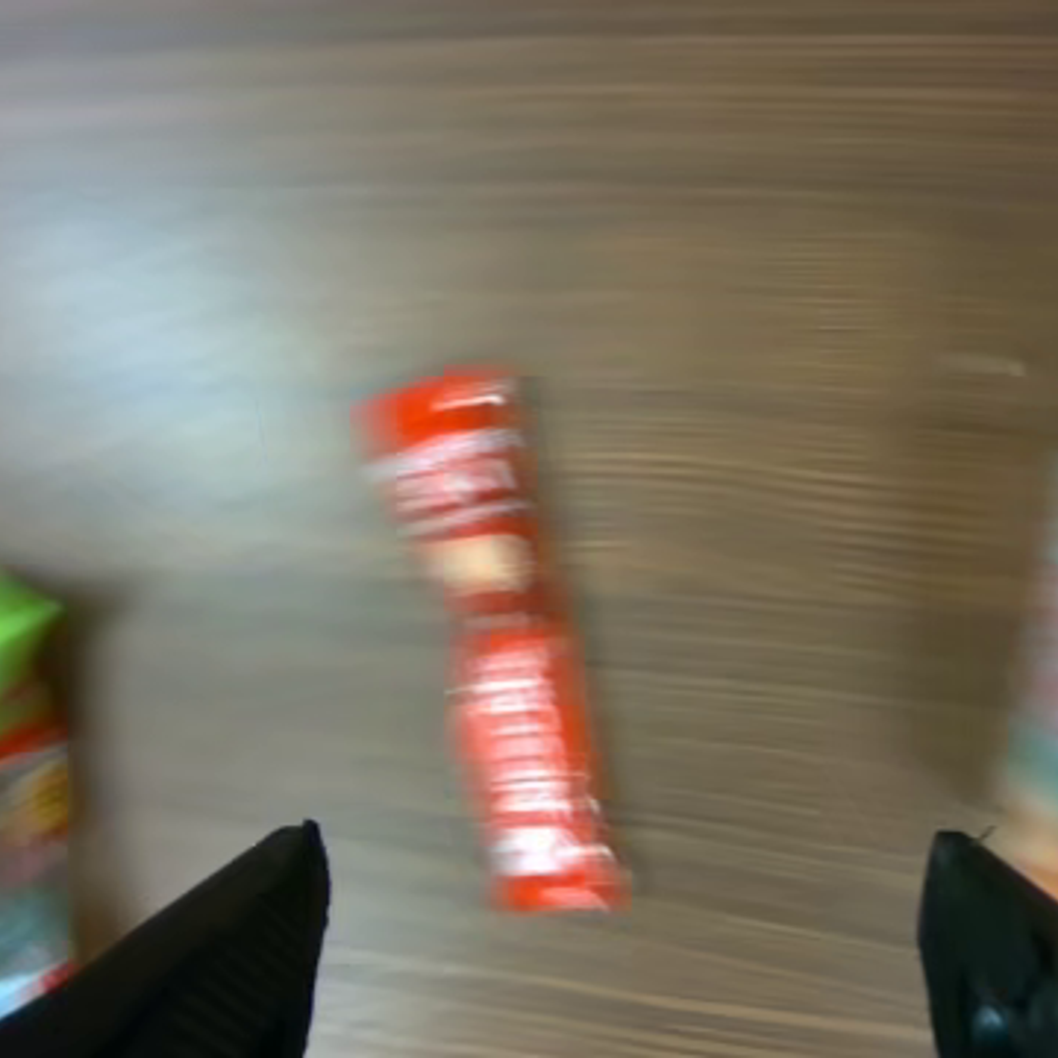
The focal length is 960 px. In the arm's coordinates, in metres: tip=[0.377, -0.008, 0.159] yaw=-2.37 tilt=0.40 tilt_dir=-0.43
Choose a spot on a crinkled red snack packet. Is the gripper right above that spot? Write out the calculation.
Crinkled red snack packet: at (451, 471)
Spot straight below the gripper: (718, 618)
Error right in the picture ≈ -0.078 m
Error up in the picture ≈ 0.039 m
Picture right, in the arm's axes = (cos(yaw), sin(yaw)) = (cos(-2.37), sin(-2.37)) = (-0.717, -0.697)
Picture up, in the arm's axes = (-sin(yaw), cos(yaw)) = (0.697, -0.717)
Move = error right × picture right + error up × picture up = -0.078 × (-0.717, -0.697) + 0.039 × (0.697, -0.717) = (0.083, 0.026) m
Goal = tip + move = (0.377, -0.008) + (0.083, 0.026) = (0.460, 0.018) m
Length of the move = √(0.083² + 0.026²) = 0.087 m
Lined up (within 0.02 m)? 0.087 ≥ 0.02, so no
